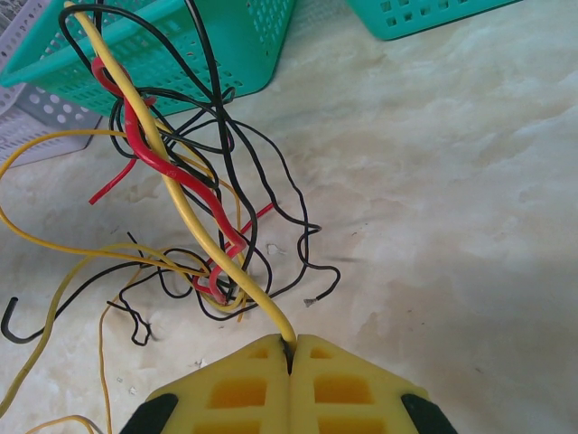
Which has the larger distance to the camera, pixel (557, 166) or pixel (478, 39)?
pixel (478, 39)
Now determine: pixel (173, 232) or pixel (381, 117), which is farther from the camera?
pixel (173, 232)
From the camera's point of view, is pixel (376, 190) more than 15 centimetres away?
yes
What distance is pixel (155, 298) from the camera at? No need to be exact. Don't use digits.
twenty-five centimetres
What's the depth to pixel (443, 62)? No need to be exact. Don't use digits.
twenty-two centimetres
